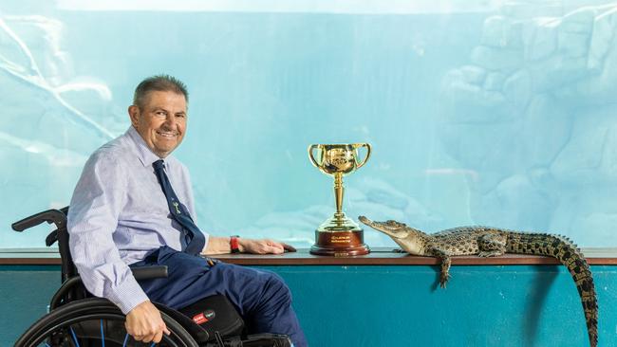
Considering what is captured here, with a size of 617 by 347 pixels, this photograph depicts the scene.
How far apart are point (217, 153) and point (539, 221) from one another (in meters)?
2.89

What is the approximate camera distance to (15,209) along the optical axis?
625 centimetres

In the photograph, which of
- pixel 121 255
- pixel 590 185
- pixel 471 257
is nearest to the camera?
pixel 121 255

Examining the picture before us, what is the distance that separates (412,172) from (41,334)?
483 cm

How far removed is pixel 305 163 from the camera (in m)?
6.77

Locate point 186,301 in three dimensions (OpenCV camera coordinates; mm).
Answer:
(-343, 362, 2100)

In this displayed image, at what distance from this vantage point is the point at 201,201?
21.6 ft

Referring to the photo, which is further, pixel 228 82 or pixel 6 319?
pixel 228 82

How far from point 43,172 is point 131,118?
436cm

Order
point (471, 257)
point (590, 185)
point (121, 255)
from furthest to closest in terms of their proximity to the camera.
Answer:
1. point (590, 185)
2. point (471, 257)
3. point (121, 255)

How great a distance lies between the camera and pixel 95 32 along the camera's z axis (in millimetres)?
6332

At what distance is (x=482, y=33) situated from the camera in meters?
6.35

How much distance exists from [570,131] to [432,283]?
3.94 metres

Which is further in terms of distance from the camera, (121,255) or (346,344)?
(346,344)

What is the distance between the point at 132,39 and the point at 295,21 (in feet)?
4.61

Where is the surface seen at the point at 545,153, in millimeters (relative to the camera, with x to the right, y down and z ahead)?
(2029, -175, 6391)

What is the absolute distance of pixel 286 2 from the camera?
6.42 m

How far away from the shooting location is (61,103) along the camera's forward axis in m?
6.50

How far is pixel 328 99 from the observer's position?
21.8 feet

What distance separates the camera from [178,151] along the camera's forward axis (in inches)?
263

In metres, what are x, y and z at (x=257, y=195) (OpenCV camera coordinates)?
(-0.46, 0.20, 6.73)

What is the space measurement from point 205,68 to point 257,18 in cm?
64

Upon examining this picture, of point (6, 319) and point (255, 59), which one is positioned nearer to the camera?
point (6, 319)
